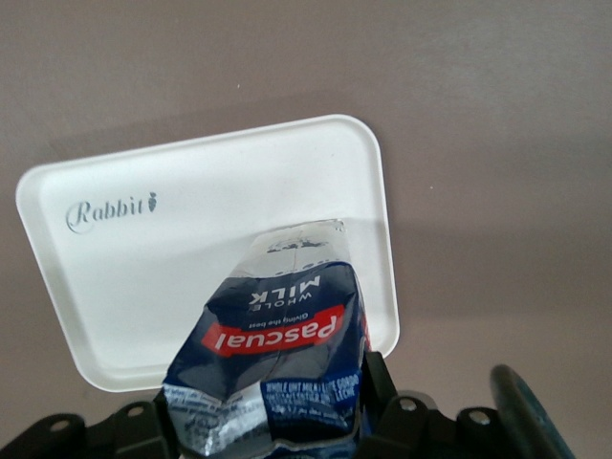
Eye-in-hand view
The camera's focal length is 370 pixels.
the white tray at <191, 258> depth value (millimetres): 310
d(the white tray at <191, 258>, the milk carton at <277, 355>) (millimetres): 218
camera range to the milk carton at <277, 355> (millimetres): 112
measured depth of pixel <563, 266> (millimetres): 313
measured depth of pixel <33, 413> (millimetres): 363
